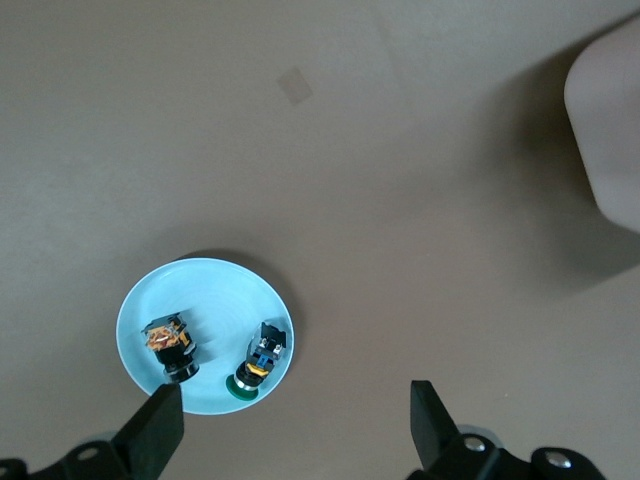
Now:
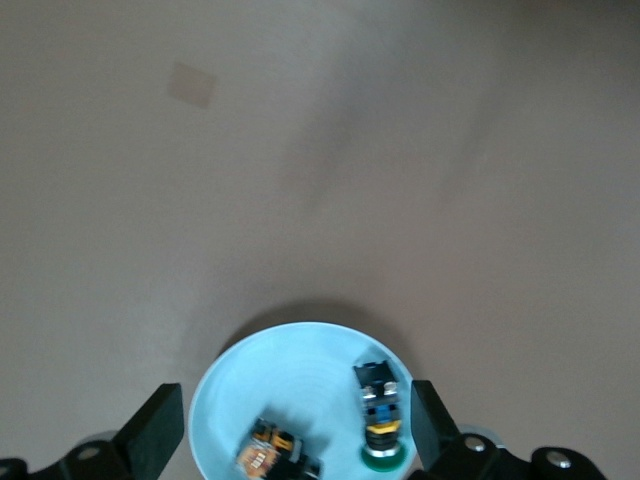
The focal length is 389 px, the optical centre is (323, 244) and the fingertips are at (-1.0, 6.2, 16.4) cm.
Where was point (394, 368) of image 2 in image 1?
[288, 340]
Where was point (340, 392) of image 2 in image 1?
[242, 333]
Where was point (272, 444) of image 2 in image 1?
[178, 334]
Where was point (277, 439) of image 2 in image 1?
[182, 334]
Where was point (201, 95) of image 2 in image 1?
[296, 96]
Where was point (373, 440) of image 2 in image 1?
[244, 374]
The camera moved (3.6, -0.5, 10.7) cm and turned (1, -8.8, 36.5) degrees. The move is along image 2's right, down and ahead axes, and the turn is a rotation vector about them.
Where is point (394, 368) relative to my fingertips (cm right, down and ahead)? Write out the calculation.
In image 1: (288, 340)
Lens distortion: small
Corrected for the turn = (288, 340) rotated by (-1, 8.8, -36.5) degrees = (411, 331)
Parallax in y = 331 − 368 = -37 px
Pixels from centre = 331 − 244 = 87 px
Depth = (focal length × move down − pixels from centre × move ahead) ÷ parallax = (389 × (-0.5) − 87 × 10.7) ÷ (-37) = (-194.5 − 930.9) ÷ (-37) = -1125.4 ÷ (-37) = 30.4 cm
Right of the camera = (x − centre x) × depth ÷ focal length = (394 − 323) × 30.4 ÷ 389 = 5.5 cm
Down from the camera = (y − centre y) × depth ÷ focal length = (368 − 244) × 30.4 ÷ 389 = 9.7 cm
Offset = (right, down, depth) − fingertips = (5.5, 9.7, 30.4) − (-1.0, 6.2, 16.4) = (6.5, 3.5, 14.0) cm
Between the fingers? no
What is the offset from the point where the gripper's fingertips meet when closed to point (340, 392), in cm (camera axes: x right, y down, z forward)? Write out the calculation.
In image 1: (242, 333)
Lens distortion: small
Corrected for the turn = (242, 333) rotated by (-1, 8.8, -36.5) degrees = (369, 351)
Parallax in y = 351 − 392 = -41 px
Pixels from centre = 351 − 244 = 107 px
Depth = (focal length × move down − pixels from centre × move ahead) ÷ parallax = (389 × (-0.5) − 107 × 10.7) ÷ (-41) = (-194.5 − 1144.9) ÷ (-41) = -1339.4 ÷ (-41) = 32.7 cm
Right of the camera = (x − centre x) × depth ÷ focal length = (340 − 323) × 32.7 ÷ 389 = 1.4 cm
Down from the camera = (y − centre y) × depth ÷ focal length = (392 − 244) × 32.7 ÷ 389 = 12.4 cm
Offset = (right, down, depth) − fingertips = (1.4, 12.4, 32.7) − (-1.0, 6.2, 16.4) = (2.4, 6.2, 16.3) cm
Between the fingers? no
